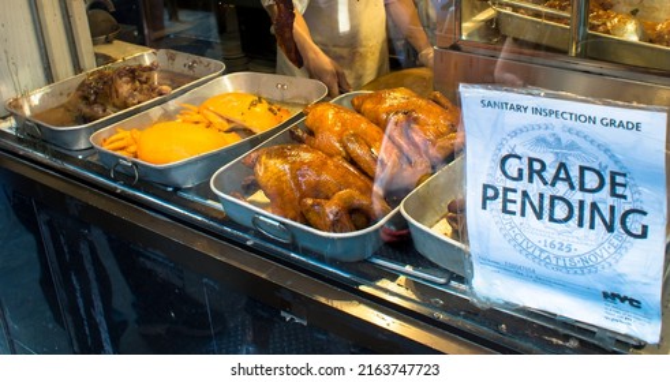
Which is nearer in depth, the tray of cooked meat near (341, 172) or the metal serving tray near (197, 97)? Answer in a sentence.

Between the tray of cooked meat near (341, 172) and the metal serving tray near (197, 97), the one more in the foreground is the tray of cooked meat.

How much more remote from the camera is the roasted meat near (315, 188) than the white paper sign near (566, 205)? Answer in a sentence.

The distance from the camera to the roasted meat near (315, 188) exceeds that to the white paper sign near (566, 205) by 0.29m.

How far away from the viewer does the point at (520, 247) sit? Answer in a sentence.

The camera is separated from the point at (520, 247) by 1.42m.

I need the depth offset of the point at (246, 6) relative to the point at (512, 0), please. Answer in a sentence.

The depth of the point at (246, 6) exceeds that of the point at (512, 0) by 0.68m.

